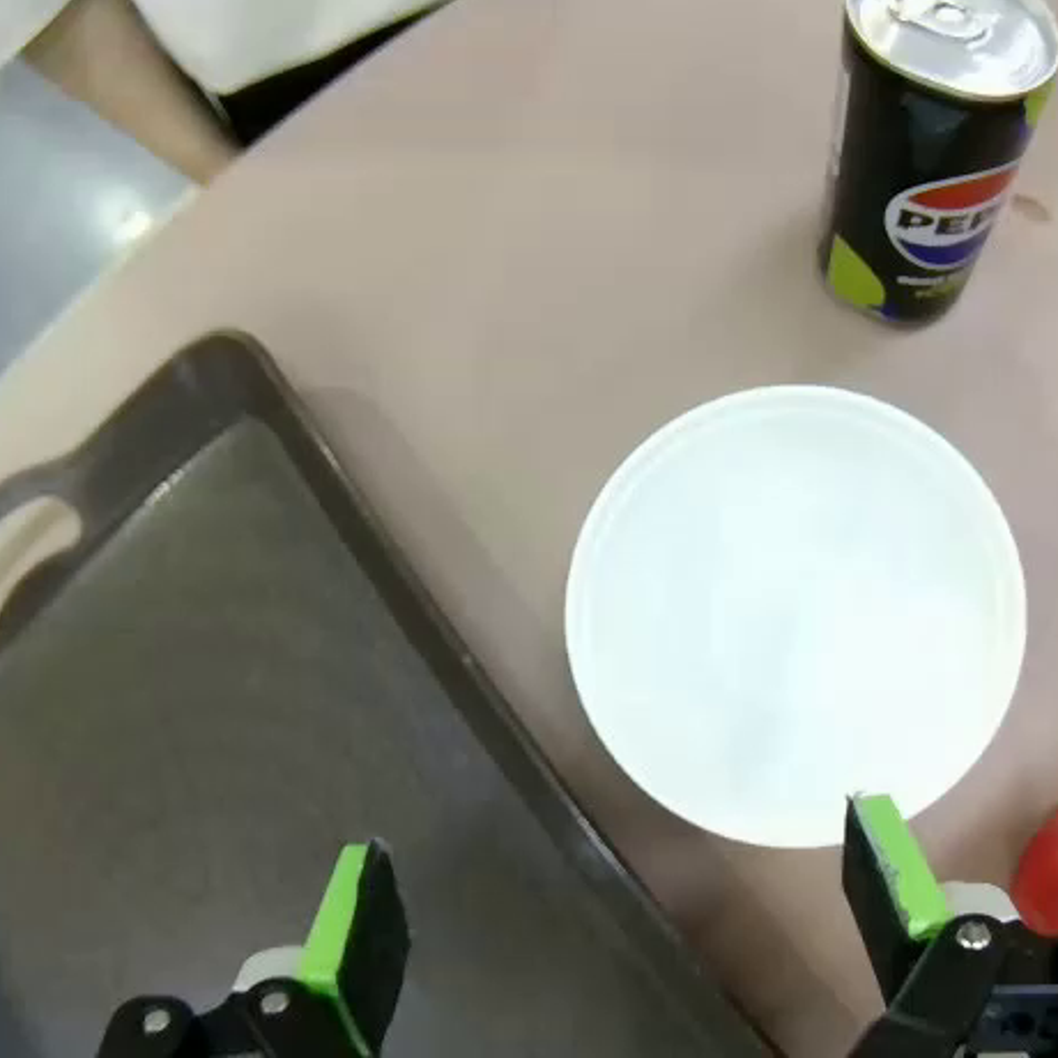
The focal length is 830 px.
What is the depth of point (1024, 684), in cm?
22.0
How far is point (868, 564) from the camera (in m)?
0.19
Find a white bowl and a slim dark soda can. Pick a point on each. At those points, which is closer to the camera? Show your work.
White bowl: pixel (799, 596), depth ≈ 19.2 cm
Slim dark soda can: pixel (953, 47), depth ≈ 14.5 cm
Comparison: 14.5 < 19.2
Closer to the camera: slim dark soda can
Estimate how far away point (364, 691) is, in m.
0.25
